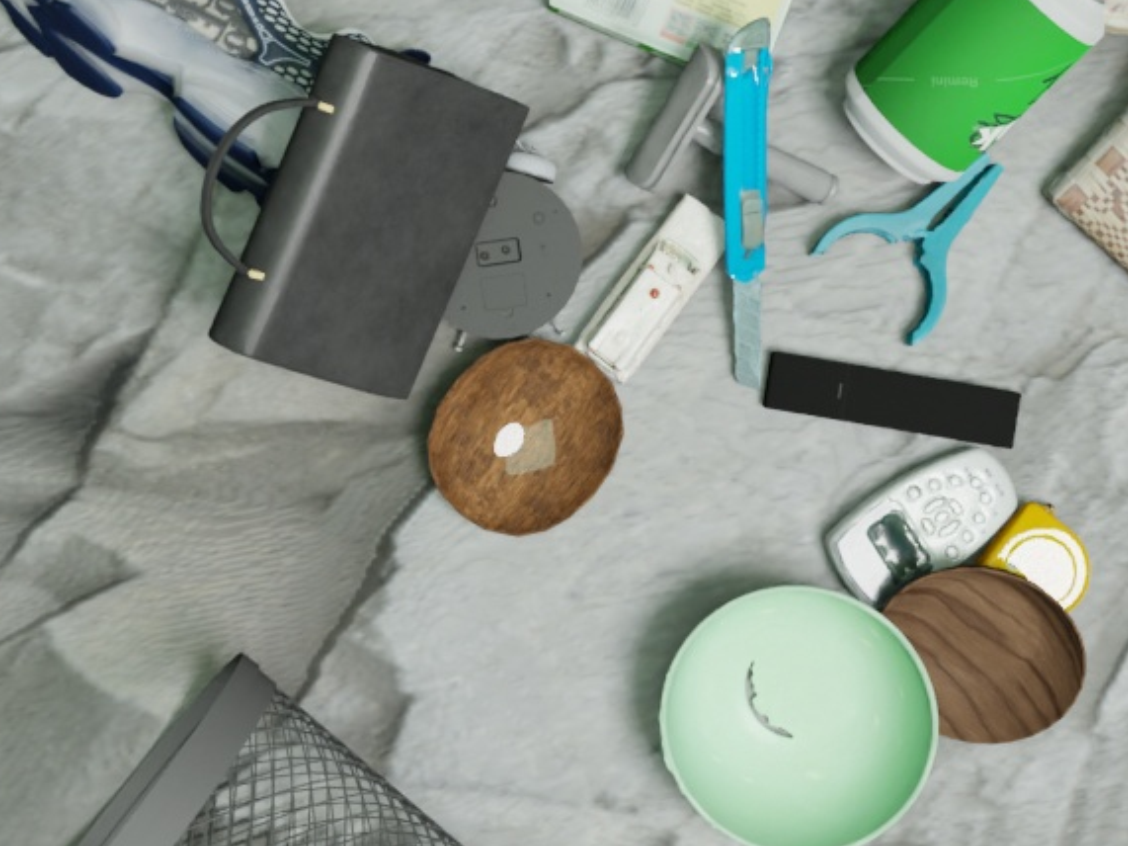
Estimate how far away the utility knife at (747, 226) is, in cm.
102.2
